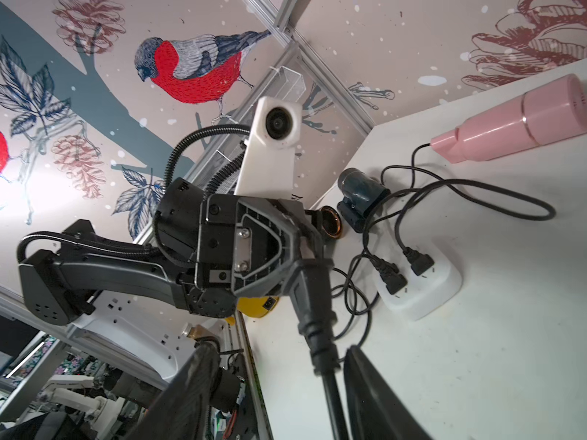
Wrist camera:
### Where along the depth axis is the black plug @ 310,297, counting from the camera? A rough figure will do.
10 cm

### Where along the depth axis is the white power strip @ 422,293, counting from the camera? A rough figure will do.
32 cm

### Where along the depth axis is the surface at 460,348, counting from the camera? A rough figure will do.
29 cm

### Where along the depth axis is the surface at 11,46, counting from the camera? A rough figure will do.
55 cm

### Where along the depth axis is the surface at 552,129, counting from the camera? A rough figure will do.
32 cm

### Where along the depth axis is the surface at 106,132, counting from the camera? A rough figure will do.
64 cm

